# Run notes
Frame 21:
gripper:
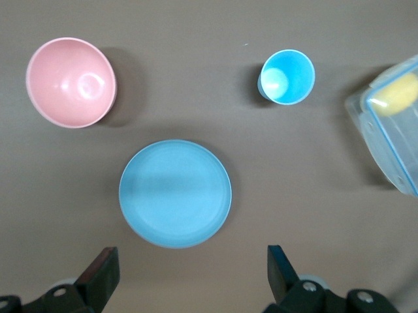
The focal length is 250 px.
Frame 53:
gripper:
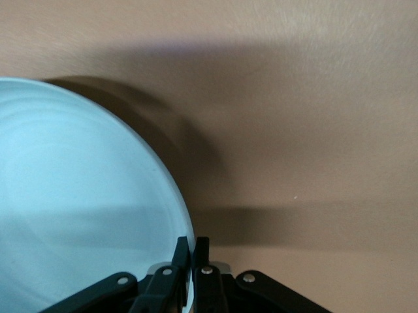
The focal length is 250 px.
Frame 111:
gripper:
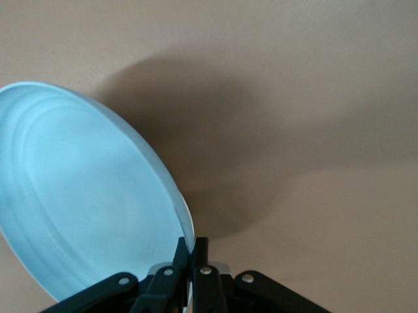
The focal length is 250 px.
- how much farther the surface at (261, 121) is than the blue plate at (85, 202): 7.1 centimetres.
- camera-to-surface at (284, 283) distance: 30.9 centimetres.
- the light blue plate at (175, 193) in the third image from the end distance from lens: 47.2 centimetres.
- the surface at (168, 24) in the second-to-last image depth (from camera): 13.1 centimetres.
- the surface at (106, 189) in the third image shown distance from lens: 16.0 centimetres.
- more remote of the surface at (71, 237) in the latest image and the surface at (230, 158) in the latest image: The surface at (230, 158) in the latest image.
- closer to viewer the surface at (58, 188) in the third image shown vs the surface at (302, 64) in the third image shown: The surface at (58, 188) in the third image shown.
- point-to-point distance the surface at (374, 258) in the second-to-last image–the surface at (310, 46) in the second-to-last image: 14.1 centimetres.
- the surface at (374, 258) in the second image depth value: 16.5 centimetres.
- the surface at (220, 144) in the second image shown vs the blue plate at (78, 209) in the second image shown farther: The blue plate at (78, 209) in the second image shown.
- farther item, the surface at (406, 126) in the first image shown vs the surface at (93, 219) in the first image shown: The surface at (93, 219) in the first image shown.
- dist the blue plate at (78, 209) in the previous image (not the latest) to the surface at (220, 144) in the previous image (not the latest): 11.5 centimetres.
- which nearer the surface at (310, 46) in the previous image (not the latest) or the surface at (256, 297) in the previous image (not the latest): The surface at (256, 297) in the previous image (not the latest).
